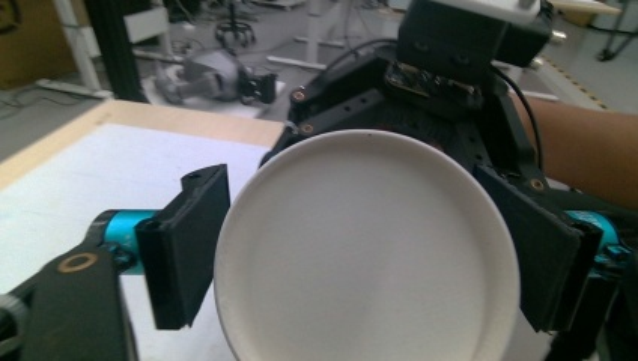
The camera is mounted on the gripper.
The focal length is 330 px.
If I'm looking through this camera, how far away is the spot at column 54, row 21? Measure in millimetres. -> 2037
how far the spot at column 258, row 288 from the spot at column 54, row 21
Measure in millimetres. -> 2755
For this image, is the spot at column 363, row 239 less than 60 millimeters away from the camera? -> no
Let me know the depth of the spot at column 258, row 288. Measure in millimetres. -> 78
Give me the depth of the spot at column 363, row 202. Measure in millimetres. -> 81
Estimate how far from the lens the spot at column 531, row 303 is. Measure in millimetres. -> 77
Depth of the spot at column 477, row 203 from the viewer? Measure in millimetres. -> 77
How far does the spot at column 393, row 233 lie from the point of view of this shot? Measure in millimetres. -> 80
